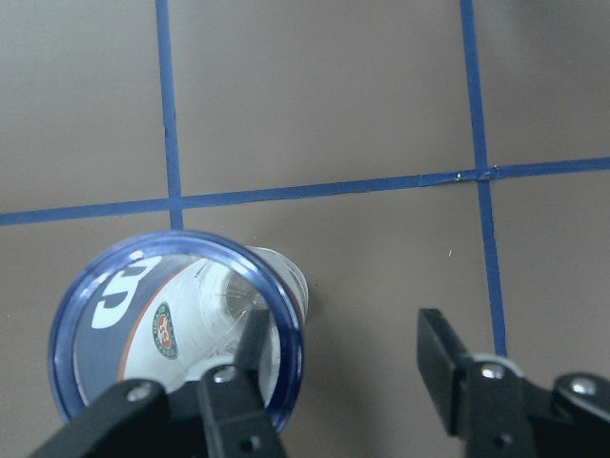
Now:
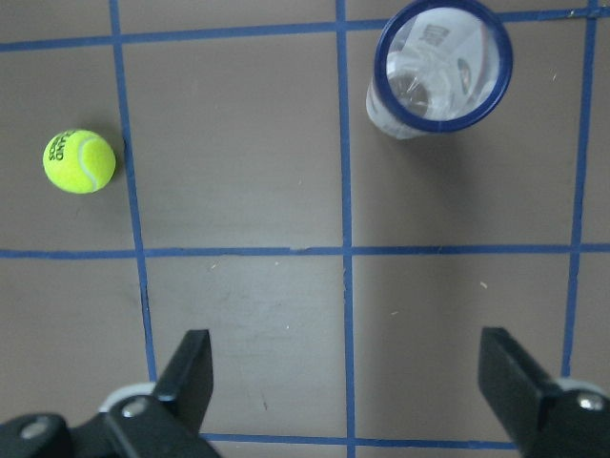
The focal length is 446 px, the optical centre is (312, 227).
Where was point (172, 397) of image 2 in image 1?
on the gripper
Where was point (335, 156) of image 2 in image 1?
hidden
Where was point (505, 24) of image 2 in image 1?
[377, 193]
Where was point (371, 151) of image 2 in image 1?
hidden
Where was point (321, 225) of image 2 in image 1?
out of view
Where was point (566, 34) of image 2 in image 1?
[456, 200]
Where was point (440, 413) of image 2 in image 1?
out of view
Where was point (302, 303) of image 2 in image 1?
out of view
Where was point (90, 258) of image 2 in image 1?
out of view
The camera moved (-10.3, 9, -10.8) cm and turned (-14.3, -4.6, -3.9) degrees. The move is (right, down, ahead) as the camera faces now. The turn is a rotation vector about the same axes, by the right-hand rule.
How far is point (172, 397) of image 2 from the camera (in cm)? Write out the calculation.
In image 1: it moves with the camera, so can't triangulate
Depth ~ 10.8 cm
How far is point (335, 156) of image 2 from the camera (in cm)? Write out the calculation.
In image 1: hidden, so can't triangulate
Depth ~ 47.1 cm
